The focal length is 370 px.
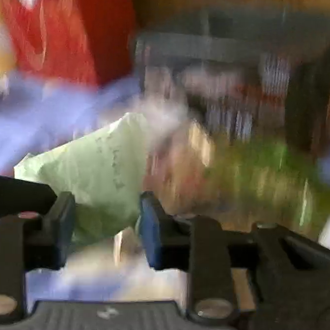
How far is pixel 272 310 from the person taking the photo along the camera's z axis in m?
0.058

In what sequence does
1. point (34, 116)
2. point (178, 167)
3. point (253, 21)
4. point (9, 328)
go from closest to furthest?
1. point (9, 328)
2. point (178, 167)
3. point (253, 21)
4. point (34, 116)

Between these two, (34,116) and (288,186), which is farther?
(34,116)

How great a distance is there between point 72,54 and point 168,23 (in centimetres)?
15.7

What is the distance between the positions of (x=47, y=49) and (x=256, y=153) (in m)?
0.375

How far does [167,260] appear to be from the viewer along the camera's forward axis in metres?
0.097

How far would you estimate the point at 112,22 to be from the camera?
464 mm

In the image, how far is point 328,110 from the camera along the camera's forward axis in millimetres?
243

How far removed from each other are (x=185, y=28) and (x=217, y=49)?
0.137 metres

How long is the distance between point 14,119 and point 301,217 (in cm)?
37.5

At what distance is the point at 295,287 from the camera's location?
0.065 metres

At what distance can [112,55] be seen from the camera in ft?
1.568

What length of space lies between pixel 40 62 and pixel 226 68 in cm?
37.3

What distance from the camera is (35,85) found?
529 millimetres

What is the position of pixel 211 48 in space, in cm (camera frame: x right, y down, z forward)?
(3.5, -8.2, 25.2)

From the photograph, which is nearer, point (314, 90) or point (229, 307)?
point (229, 307)

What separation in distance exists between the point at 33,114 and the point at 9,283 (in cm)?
40.6

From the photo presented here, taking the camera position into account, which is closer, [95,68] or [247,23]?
[247,23]

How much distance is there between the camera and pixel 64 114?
41.4 cm

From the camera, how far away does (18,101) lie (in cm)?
48.9

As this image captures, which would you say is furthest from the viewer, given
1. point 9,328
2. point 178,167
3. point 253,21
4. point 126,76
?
point 126,76

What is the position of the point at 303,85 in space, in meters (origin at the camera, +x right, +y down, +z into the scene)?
(0.087, -0.046, 0.212)

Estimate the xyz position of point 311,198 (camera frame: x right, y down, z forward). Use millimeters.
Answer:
(85, 21, 199)
